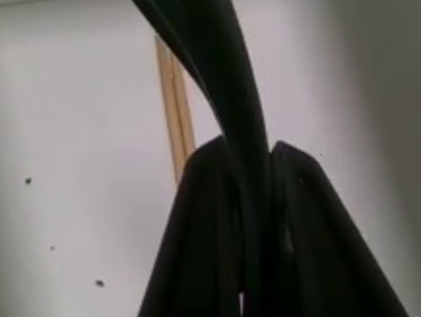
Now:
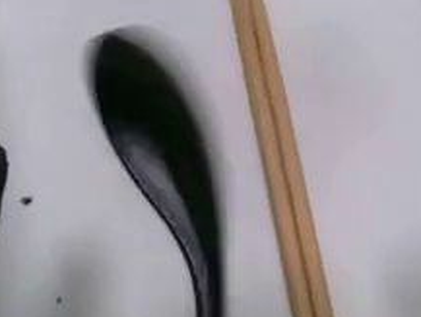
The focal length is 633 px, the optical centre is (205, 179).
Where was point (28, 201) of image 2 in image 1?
[28, 186]
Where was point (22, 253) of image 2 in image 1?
[25, 220]
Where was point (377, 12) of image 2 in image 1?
[262, 61]
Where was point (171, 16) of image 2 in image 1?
[124, 63]
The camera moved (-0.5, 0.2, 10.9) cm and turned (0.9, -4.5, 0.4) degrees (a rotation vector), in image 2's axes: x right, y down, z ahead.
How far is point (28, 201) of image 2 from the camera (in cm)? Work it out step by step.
Same point in image 1: (28, 186)
Lens distortion: small
Corrected for the turn = (28, 186) rotated by (-0.9, 4.5, -0.4) degrees = (81, 197)
Shift in x = 81 − 28 = 53 px
Pixels from centre = 81 − 205 = -124 px
Depth = (focal length × move right − pixels from centre × move ahead) ÷ shift = (633 × (-0.5) − (-124) × 10.9) ÷ 53 = (-316.5 − (-1351.6)) ÷ 53 = 1035.1 ÷ 53 = 19.5 cm
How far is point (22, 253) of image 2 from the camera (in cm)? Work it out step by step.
Same point in image 1: (25, 220)
Lens distortion: small
Corrected for the turn = (25, 220) rotated by (-0.9, 4.5, -0.4) degrees = (78, 230)
Shift in x = 78 − 22 = 56 px
Pixels from centre = 78 − 205 = -127 px
Depth = (focal length × move right − pixels from centre × move ahead) ÷ shift = (633 × (-0.5) − (-127) × 10.9) ÷ 56 = (-316.5 − (-1384.3)) ÷ 56 = 1067.8 ÷ 56 = 19.1 cm
